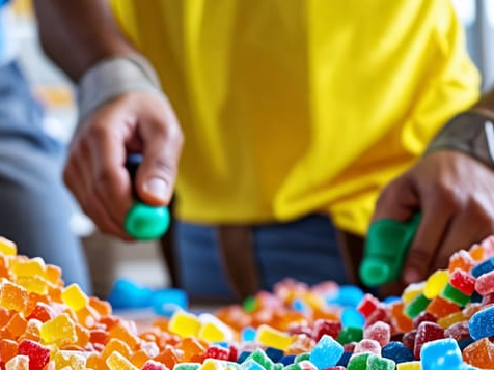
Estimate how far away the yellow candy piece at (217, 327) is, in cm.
55.2
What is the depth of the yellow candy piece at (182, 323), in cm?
56.1
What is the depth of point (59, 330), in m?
0.436
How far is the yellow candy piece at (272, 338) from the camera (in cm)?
50.7
